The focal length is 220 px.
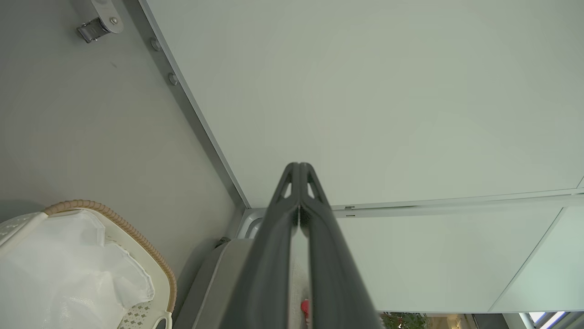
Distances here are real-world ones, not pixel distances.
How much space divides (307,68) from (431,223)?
29.01 inches

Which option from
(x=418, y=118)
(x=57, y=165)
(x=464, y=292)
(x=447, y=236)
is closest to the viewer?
(x=57, y=165)

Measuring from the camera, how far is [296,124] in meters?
0.657

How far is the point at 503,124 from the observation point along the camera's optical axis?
566mm

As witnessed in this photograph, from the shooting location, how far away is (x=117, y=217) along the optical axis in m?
0.332

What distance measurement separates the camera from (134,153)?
1.742ft

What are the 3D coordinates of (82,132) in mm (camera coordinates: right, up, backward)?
(-418, 46, -423)

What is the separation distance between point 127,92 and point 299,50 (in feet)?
1.407

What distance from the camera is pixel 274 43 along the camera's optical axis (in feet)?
1.737

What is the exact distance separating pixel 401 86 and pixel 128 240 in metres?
0.654

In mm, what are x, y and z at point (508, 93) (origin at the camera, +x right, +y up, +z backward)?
(517, 150, -518)

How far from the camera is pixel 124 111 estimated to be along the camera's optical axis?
51.7 centimetres

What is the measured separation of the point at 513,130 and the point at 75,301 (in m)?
1.015

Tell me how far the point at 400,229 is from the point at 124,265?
0.887m

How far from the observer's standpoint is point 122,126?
1.671 ft

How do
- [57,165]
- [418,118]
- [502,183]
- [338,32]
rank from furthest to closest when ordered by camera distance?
[502,183] → [418,118] → [338,32] → [57,165]

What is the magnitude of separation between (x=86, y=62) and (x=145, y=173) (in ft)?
0.883

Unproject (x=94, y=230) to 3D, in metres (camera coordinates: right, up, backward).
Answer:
(-0.309, -0.116, -0.332)

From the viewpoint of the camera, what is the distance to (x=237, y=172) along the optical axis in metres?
0.809

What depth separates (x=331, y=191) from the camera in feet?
2.648

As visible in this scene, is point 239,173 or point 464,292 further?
point 464,292

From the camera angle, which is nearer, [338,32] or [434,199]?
[338,32]

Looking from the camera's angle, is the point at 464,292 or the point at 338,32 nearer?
the point at 338,32
